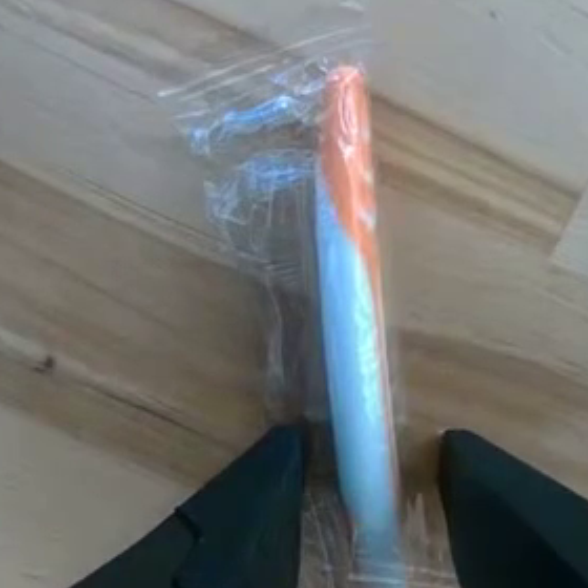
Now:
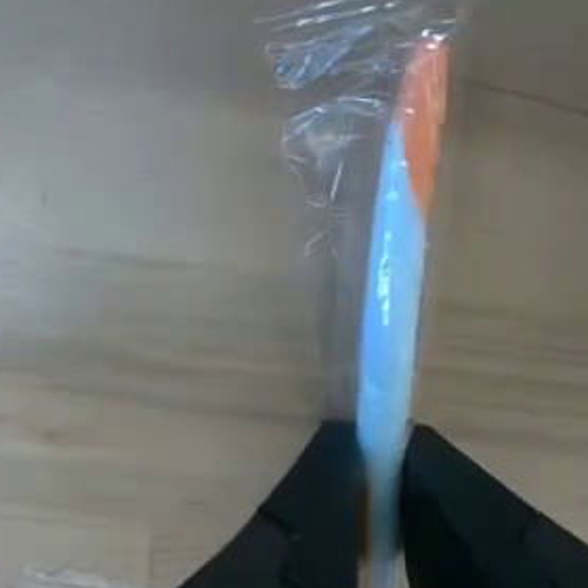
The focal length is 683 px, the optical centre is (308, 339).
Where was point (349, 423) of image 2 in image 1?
on the gripper
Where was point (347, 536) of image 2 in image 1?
on the gripper
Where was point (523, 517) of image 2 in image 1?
on the gripper
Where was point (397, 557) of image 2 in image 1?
on the gripper
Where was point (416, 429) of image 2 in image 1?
on the gripper
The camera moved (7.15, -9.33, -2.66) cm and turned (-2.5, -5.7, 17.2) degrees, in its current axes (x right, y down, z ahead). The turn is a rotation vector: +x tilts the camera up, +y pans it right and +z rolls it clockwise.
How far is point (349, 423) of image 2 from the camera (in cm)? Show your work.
Match in image 1: it moves with the camera, so can't triangulate
Estimated depth ≈ 10.2 cm
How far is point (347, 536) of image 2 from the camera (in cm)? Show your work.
Match in image 1: it moves with the camera, so can't triangulate
Estimated depth ≈ 6.8 cm
